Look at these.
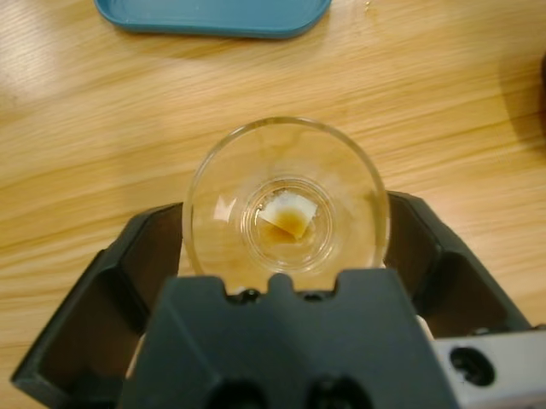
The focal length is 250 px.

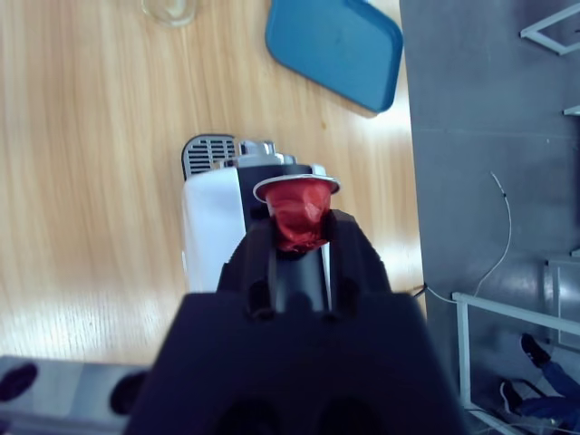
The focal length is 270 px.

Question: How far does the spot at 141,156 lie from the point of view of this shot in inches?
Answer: It's roughly 12.5 inches from the lens.

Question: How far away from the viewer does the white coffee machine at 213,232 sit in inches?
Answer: Approximately 6.4 inches.

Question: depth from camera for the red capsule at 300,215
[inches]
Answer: Somewhere near 4.2 inches.

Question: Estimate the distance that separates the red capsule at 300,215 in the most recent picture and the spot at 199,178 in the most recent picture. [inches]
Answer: Looks like 3.4 inches.

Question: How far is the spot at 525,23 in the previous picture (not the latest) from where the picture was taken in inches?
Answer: Roughly 6.4 inches from the viewpoint.

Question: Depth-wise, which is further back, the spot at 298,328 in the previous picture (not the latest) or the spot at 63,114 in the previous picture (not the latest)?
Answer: the spot at 63,114 in the previous picture (not the latest)

